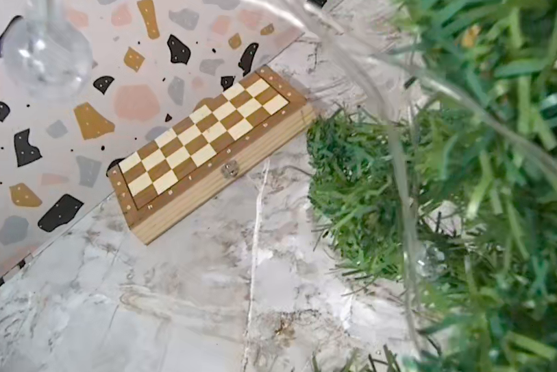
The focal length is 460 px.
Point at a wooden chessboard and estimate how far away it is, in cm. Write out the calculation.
Location: (238, 126)
Edges: (122, 211), (292, 86)
Size in pixels = √((292 − 122)² + (211 − 86)²) = 211 px
Real size ≈ 23.8 cm
Depth = focal length × real size ÷ size in pixels = 460 × 23.8 ÷ 211 = 51.9 cm
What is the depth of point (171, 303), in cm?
45.4
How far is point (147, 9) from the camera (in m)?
0.626
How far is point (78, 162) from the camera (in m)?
0.636
